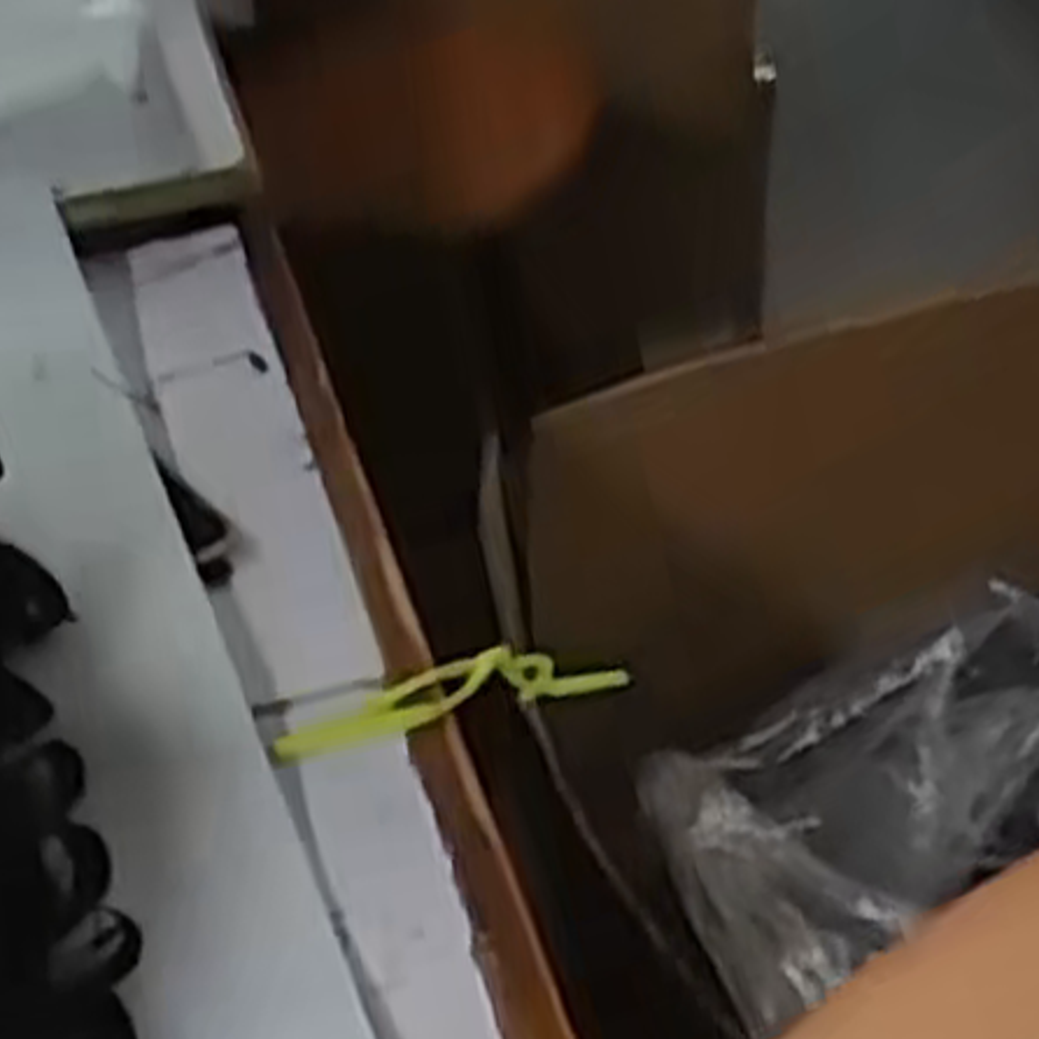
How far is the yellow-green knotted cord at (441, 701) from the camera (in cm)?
67.4
